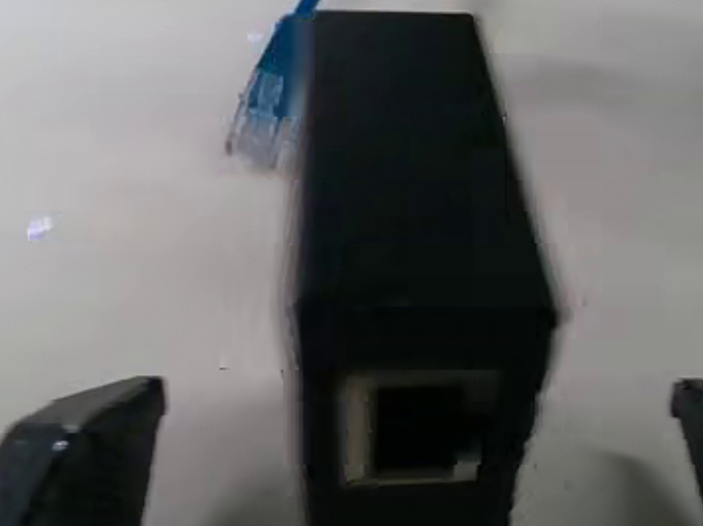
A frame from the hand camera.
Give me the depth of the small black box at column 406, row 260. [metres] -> 0.063 m from the camera.
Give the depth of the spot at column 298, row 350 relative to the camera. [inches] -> It's 2.4 in away.
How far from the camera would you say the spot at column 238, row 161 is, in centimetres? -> I'd say 15.4 cm.
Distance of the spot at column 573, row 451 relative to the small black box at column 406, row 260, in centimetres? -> About 5.0 cm.
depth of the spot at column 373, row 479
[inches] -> About 2.6 in.
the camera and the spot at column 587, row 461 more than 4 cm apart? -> Yes.
